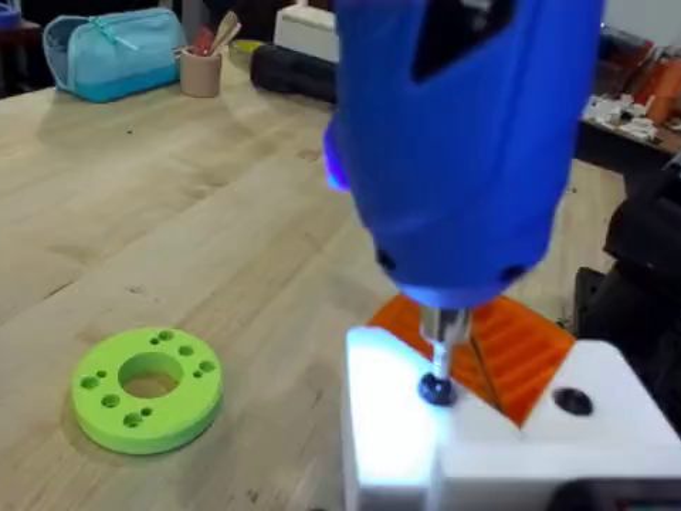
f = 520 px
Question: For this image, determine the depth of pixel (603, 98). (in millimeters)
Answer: 1460 mm.

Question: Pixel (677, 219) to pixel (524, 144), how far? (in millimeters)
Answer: 362 mm.

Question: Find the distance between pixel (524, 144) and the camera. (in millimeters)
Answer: 76 mm.

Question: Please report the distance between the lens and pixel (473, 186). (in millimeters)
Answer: 78 mm.

